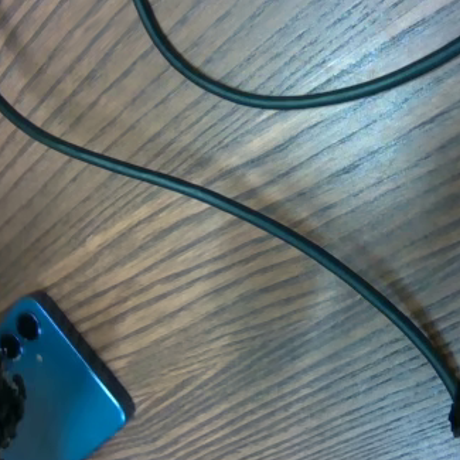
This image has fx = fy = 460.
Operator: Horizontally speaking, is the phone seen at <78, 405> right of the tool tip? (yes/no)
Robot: No.
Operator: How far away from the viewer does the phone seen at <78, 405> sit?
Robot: 20.9 cm.
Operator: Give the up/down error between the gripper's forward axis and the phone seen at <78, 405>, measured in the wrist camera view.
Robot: Down by 9.6 cm.
